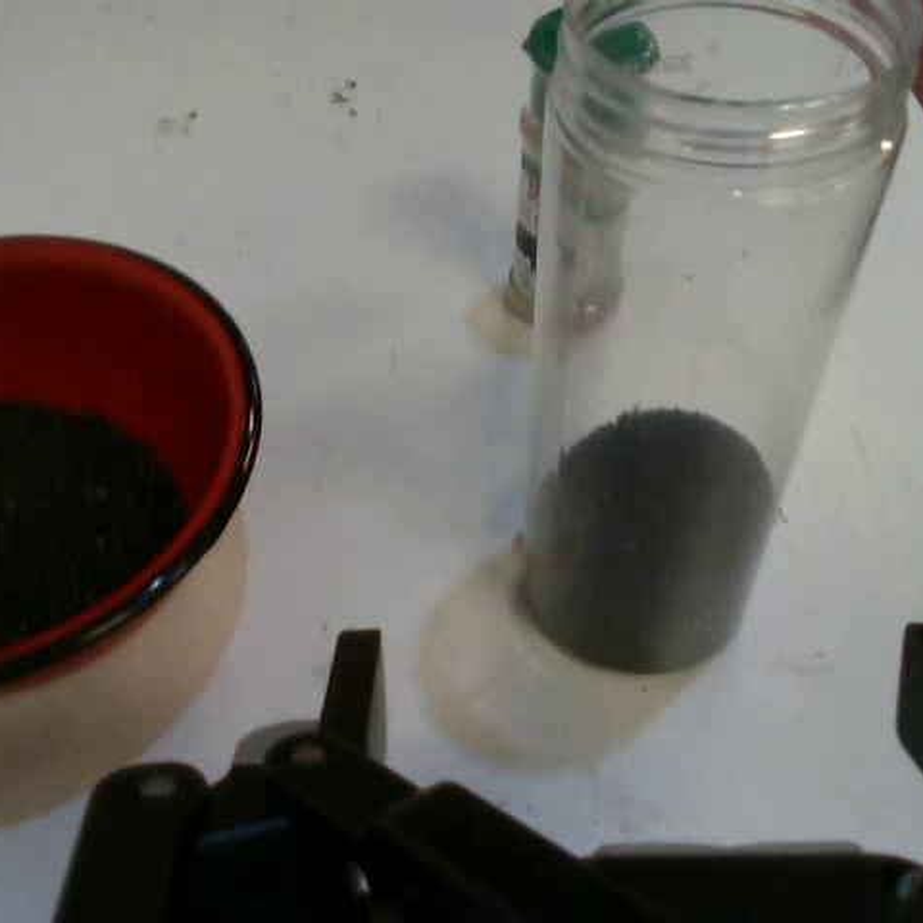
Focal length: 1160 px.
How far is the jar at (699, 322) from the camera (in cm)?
23.2
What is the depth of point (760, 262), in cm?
20.7
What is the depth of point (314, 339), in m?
0.41
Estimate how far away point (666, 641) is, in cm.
30.5
